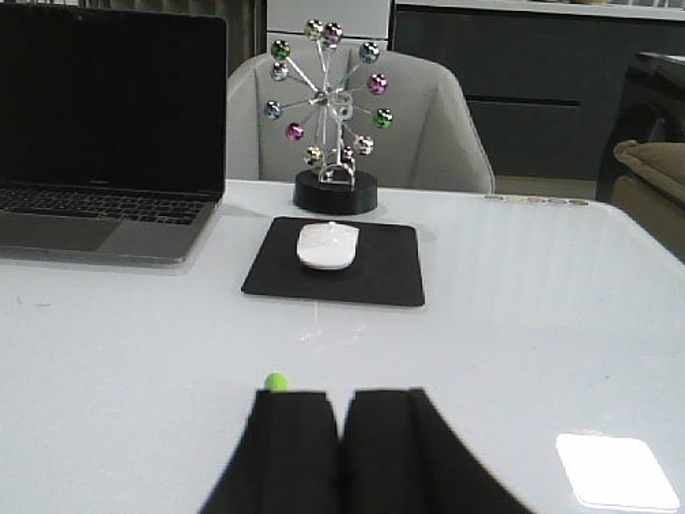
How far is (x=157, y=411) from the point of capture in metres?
0.43

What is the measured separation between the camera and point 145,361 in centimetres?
47.9

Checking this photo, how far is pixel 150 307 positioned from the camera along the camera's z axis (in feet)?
1.81

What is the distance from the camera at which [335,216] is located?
0.79m

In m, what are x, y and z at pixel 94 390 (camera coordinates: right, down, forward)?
(-0.164, 0.089, 0.443)

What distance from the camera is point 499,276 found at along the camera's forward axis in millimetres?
652

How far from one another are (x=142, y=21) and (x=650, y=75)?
5.551 feet

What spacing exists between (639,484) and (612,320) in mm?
213

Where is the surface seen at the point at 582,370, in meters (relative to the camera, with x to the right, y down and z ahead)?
(0.178, 0.085, 0.505)

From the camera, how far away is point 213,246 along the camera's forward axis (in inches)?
26.60

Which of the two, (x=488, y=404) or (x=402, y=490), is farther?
(x=488, y=404)

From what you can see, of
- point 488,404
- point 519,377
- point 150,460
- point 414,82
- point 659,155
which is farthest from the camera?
point 659,155

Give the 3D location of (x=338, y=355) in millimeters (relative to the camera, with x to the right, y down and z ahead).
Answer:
(-3, 74, 500)

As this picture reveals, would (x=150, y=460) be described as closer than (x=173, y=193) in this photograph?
Yes

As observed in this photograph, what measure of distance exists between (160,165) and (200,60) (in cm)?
13.2

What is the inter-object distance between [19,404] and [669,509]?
39.1 centimetres

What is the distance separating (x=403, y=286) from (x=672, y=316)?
0.23 m

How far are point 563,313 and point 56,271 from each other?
0.45 metres

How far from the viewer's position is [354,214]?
2.610 feet

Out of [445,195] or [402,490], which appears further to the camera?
[445,195]

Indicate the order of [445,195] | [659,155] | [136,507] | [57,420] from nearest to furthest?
[136,507]
[57,420]
[445,195]
[659,155]

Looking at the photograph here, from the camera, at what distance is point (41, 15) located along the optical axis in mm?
762

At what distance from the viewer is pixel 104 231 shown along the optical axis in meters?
0.67
